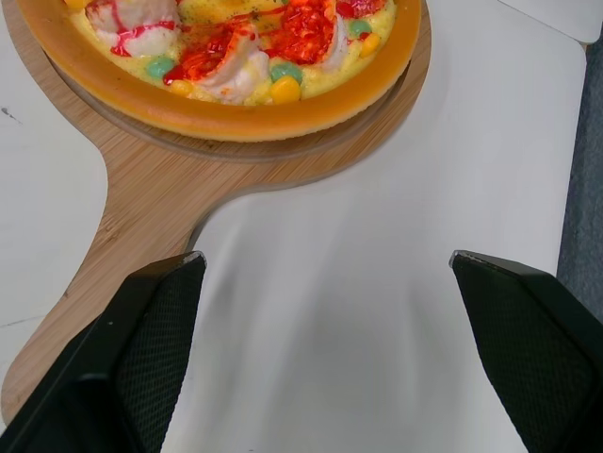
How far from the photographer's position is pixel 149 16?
0.429 ft

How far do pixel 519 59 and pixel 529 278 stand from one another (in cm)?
20.8

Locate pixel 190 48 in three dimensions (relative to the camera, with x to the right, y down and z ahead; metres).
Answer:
(-0.043, -0.069, 0.141)

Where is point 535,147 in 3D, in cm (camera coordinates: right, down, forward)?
(13.3, -4.6, 20.7)

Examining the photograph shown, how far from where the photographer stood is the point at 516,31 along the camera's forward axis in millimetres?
232

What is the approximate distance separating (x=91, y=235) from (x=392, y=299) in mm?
125

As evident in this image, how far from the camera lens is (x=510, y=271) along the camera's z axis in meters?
0.080

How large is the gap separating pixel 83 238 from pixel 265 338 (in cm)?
7.9

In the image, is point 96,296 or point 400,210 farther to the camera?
point 400,210

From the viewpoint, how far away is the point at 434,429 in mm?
147

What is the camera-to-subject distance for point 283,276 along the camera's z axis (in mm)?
153

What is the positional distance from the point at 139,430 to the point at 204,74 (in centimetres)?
11.3

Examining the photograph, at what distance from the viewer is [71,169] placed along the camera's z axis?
5.75 inches

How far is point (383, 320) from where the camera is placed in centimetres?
15.7

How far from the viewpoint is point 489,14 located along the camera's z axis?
231 mm

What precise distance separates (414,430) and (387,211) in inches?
3.66

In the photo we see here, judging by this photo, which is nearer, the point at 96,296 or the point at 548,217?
the point at 96,296

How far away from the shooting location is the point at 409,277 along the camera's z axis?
0.166 m

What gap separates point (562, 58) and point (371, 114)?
0.538ft

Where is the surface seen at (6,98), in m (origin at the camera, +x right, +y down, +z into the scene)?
(-0.123, -0.054, 0.150)
